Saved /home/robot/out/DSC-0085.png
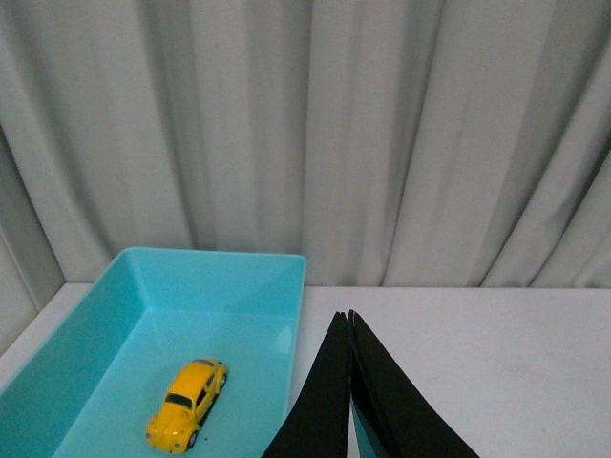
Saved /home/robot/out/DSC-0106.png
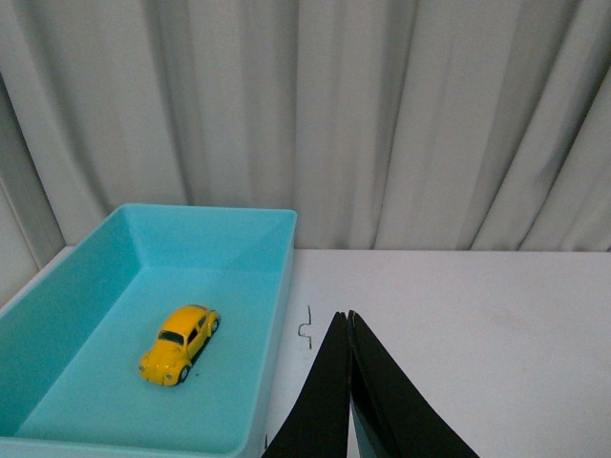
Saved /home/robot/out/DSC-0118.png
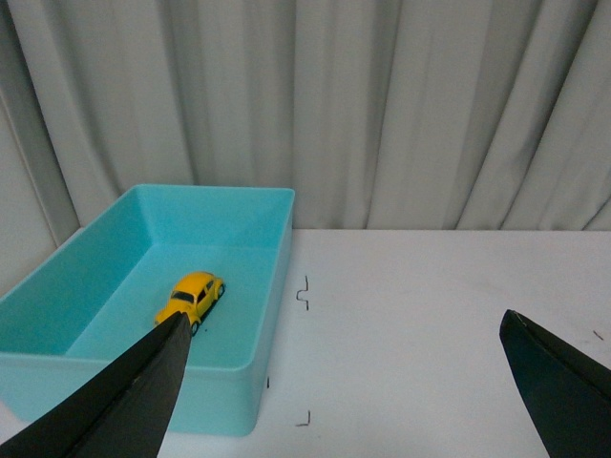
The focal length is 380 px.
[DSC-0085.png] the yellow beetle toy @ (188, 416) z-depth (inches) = 14.5
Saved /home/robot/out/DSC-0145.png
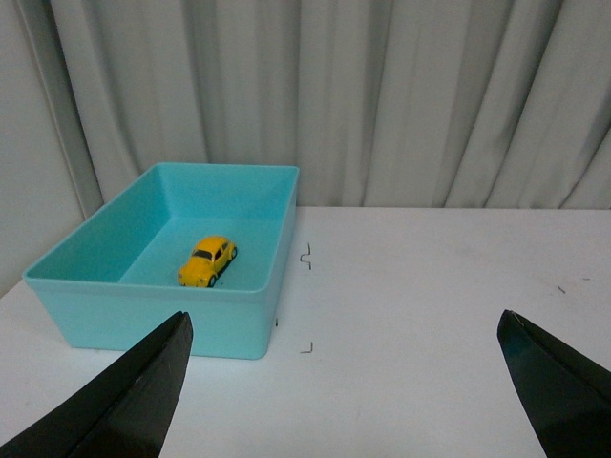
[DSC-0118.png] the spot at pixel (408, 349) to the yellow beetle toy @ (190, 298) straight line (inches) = 9.7
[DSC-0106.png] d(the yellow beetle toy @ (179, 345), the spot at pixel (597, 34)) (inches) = 21.9
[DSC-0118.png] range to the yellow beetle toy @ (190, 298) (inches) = 16.3
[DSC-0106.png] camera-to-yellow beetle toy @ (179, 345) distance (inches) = 15.3
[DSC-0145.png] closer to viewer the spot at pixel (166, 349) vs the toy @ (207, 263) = spot at pixel (166, 349)
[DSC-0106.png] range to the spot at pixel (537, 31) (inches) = 16.8
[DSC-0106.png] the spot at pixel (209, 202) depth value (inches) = 21.8
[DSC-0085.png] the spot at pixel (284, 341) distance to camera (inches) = 19.4
